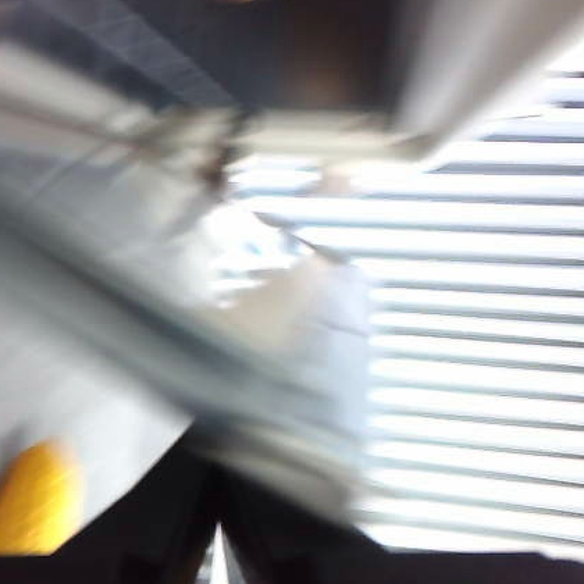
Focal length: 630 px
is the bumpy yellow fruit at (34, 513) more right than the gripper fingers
no
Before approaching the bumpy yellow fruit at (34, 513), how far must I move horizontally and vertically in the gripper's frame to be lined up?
It's 9.4 cm left and 14.3 cm down in the gripper's frame.
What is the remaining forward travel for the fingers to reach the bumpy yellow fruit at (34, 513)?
It's 16.0 cm.
